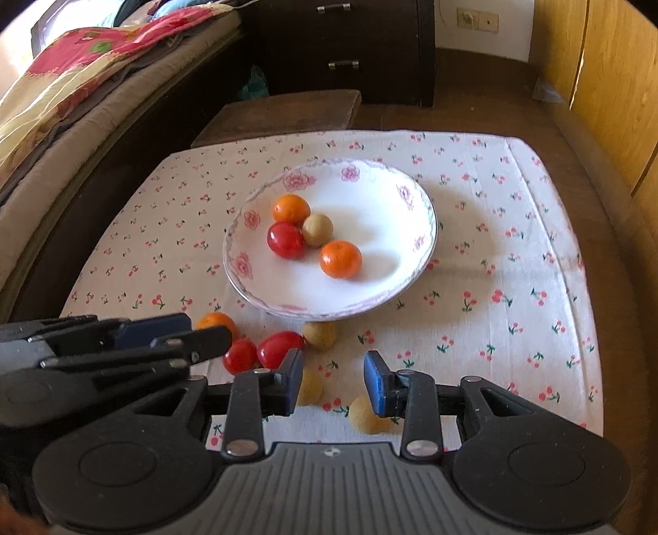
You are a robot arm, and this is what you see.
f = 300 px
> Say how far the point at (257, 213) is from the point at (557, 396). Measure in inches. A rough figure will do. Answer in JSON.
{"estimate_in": 12}
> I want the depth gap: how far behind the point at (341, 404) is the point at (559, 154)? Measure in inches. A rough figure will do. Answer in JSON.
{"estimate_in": 19}
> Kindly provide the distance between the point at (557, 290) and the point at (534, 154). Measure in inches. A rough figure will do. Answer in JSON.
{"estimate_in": 8}
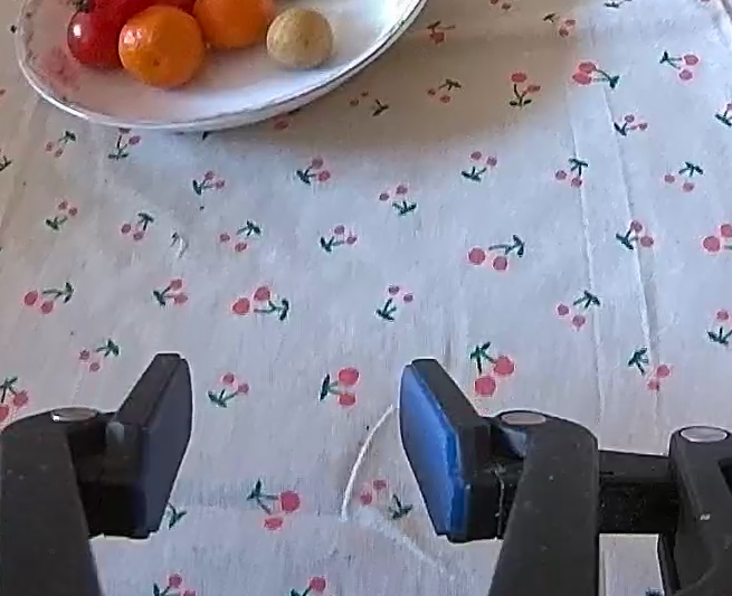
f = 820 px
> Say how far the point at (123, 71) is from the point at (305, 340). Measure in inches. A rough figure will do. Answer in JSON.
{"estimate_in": 6}
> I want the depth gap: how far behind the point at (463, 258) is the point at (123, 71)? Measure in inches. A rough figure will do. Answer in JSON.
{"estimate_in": 2}
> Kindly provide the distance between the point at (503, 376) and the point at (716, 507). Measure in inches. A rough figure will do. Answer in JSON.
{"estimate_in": 7}
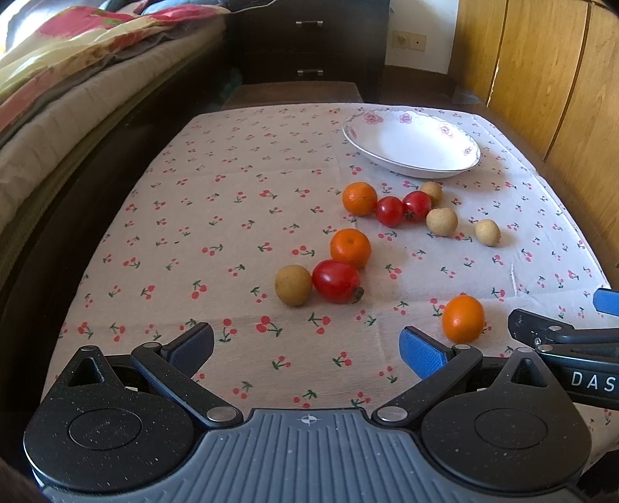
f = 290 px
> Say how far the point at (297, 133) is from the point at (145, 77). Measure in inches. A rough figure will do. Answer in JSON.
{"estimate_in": 12}
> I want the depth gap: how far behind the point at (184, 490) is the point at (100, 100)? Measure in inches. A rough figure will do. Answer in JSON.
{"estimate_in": 9}
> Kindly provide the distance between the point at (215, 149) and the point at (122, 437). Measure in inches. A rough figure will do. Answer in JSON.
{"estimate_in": 16}
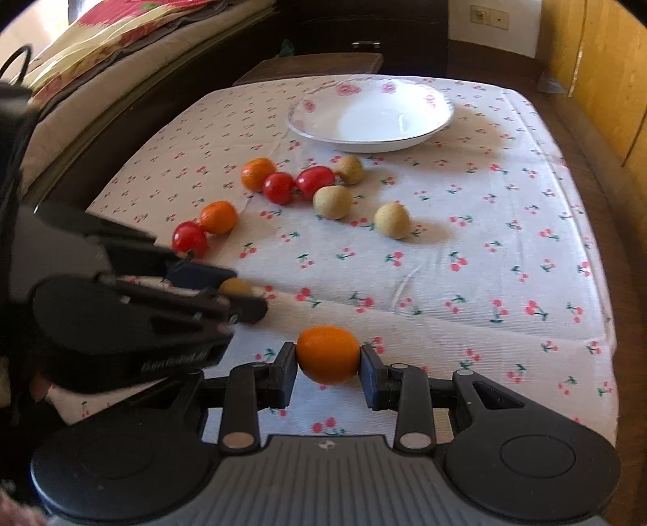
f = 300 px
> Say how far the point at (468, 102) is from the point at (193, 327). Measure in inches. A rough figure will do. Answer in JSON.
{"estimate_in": 17}
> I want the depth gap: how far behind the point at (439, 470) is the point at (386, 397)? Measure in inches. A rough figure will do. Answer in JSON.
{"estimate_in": 2}
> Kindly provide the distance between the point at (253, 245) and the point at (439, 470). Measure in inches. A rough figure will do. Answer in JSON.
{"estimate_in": 9}
